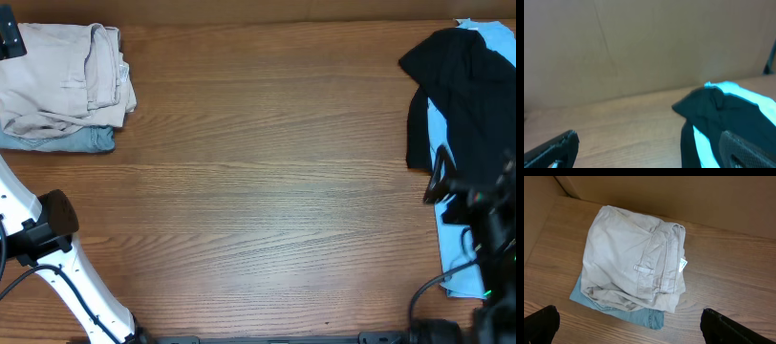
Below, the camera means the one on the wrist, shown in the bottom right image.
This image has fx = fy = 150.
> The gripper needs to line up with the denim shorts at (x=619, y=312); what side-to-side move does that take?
The arm's lateral step to align the jaws with the denim shorts at (x=619, y=312) is 2.7 cm to the left.
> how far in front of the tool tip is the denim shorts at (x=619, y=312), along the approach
Measured along the approach axis, the fingertips are short of the denim shorts at (x=619, y=312) by 22.7 cm.
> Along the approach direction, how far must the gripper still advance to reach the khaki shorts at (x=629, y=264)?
The remaining forward travel before the fingers are even with the khaki shorts at (x=629, y=264) is 28.3 cm.
